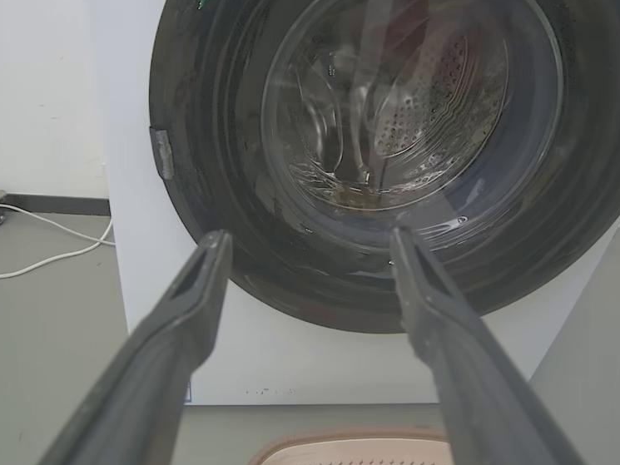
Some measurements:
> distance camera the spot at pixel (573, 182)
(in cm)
43.2 centimetres
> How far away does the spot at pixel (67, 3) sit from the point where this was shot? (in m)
0.828 metres
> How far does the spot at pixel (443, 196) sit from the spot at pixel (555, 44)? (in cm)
20.3 centimetres
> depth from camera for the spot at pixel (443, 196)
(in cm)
50.6 centimetres
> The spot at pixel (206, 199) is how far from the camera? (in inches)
16.5 inches
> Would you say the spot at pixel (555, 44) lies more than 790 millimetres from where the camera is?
no
